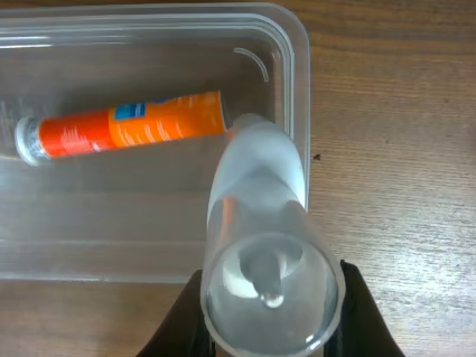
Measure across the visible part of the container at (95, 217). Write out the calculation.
Actual size ~ 21.8 cm
Edges: (100, 7), (100, 279)
Apparent size = 279 - 7 = 272 px
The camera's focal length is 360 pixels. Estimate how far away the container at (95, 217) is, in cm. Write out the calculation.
Depth = focal length * actual size / apparent size = 360 * 21.8 / 272 = 28.9 cm
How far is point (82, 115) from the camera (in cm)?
25.4
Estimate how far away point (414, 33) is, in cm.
24.0
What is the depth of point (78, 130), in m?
0.251
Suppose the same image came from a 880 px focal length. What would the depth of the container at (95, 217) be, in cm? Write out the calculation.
Depth = focal length * actual size / apparent size = 880 * 21.8 / 272 = 70.5 cm
